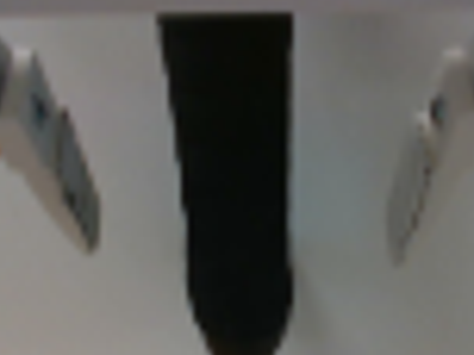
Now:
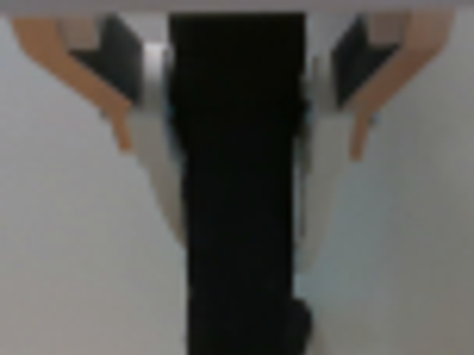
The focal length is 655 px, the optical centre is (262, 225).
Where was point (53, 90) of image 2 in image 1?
out of view
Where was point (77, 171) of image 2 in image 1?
out of view
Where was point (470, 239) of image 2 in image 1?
[118, 138]
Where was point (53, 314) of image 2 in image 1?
out of view
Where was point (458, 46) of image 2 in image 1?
out of view
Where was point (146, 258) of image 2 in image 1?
out of view
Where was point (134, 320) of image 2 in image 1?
out of view
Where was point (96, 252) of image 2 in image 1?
out of view
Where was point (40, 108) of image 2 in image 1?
out of view
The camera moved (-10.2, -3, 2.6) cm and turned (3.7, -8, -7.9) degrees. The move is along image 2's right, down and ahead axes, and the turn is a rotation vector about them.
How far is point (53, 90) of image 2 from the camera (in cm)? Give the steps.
Same point in image 1: out of view, so can't triangulate
Depth by eye ≈ 27.7 cm
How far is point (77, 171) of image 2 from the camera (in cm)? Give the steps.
Same point in image 1: out of view, so can't triangulate
Depth by eye ≈ 29.1 cm
